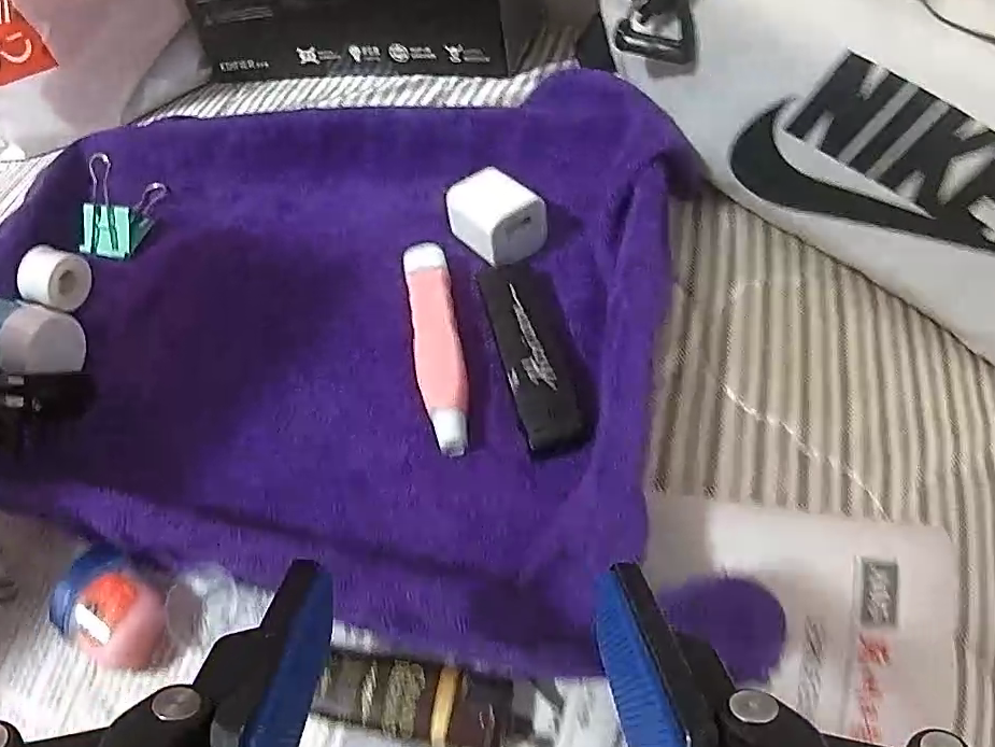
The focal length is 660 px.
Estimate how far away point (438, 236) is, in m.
0.273
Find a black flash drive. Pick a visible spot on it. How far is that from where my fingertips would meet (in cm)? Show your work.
Where the fingertips would meet: pixel (471, 591), depth: about 12.9 cm
Black flash drive: pixel (520, 301), depth: about 23.3 cm
Forward = object depth - fingertip depth = 23.3 - 12.9 = 10.4 cm
Right of the fingertips: about 1.8 cm
Down from the fingertips: about -7.5 cm
Total distance = sqrt(forward^2 + right^2 + down^2) = sqrt(10.4^2 + 1.8^2 + (-7.5)^2) = 12.9 cm
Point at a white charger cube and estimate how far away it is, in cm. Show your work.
Pixel: (496, 213)
Edge pixels: (456, 184), (538, 249)
Size in pixels = sqrt((538 - 456)^2 + (249 - 184)^2) = 105 px
True size: about 4.2 cm
Depth = focal length * true size / size in pixels = 660 * 4.2 / 105 = 26.4 cm
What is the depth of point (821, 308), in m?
0.234
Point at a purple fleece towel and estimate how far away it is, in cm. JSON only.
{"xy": [251, 432], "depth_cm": 23.3}
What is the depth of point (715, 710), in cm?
7.6
